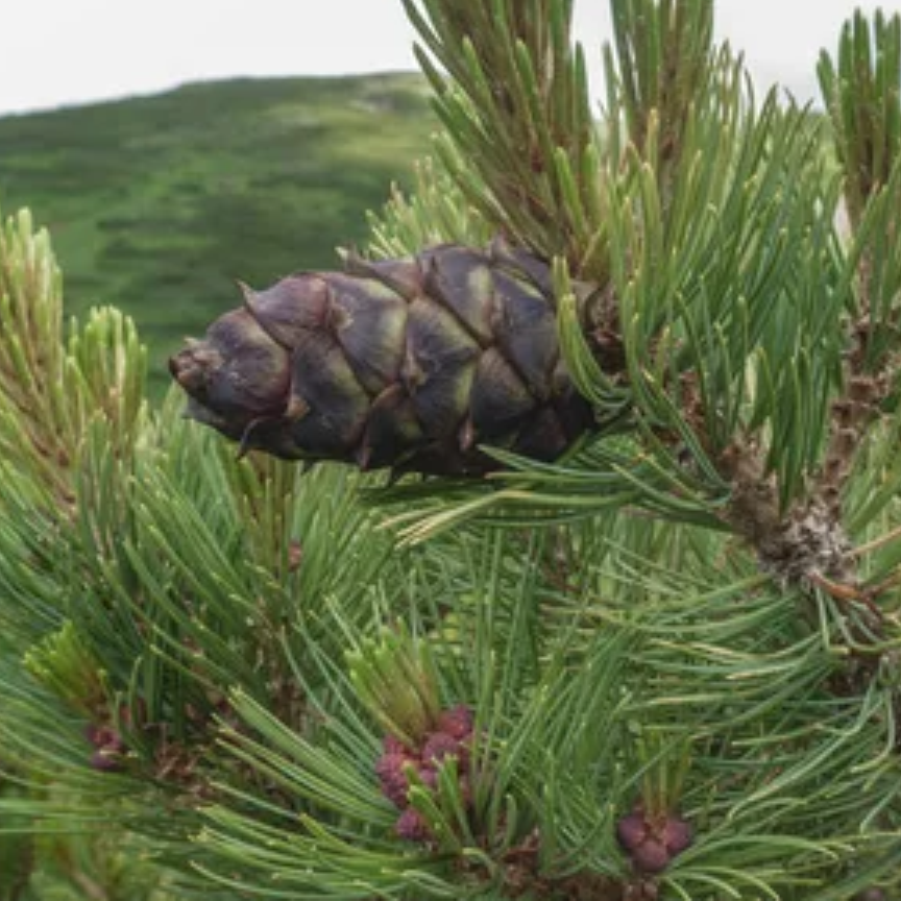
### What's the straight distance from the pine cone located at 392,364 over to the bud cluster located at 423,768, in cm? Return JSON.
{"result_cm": 6.6}

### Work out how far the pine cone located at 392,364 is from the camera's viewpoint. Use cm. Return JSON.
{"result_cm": 17.5}

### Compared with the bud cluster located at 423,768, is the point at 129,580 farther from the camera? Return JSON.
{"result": true}

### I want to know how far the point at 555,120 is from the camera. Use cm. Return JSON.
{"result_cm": 18.4}

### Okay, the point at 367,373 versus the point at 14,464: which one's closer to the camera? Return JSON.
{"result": "point at 367,373"}

